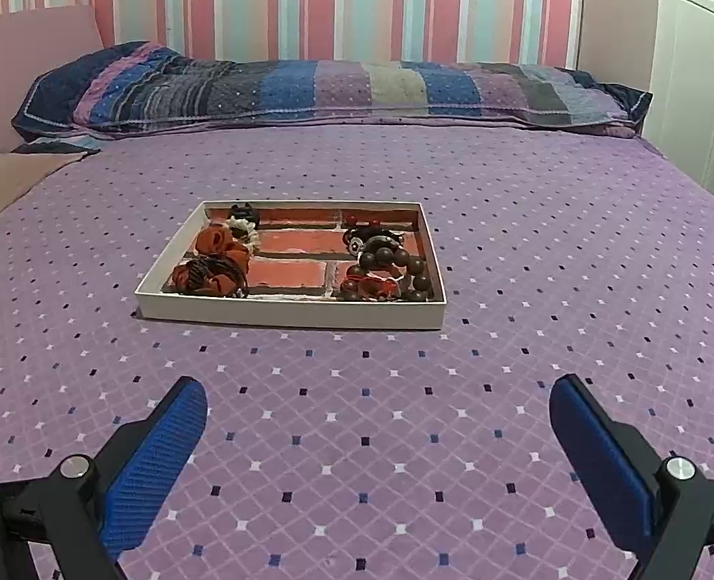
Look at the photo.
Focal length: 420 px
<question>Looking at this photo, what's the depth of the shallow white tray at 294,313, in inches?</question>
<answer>The depth is 16.2 in.</answer>
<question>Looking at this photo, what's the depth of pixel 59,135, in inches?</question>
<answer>The depth is 42.4 in.</answer>
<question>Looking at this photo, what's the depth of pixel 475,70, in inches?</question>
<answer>The depth is 49.6 in.</answer>
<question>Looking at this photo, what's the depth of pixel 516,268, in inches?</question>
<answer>The depth is 20.3 in.</answer>
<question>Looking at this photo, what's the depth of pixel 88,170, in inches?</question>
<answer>The depth is 34.0 in.</answer>
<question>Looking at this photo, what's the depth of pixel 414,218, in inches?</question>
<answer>The depth is 23.8 in.</answer>
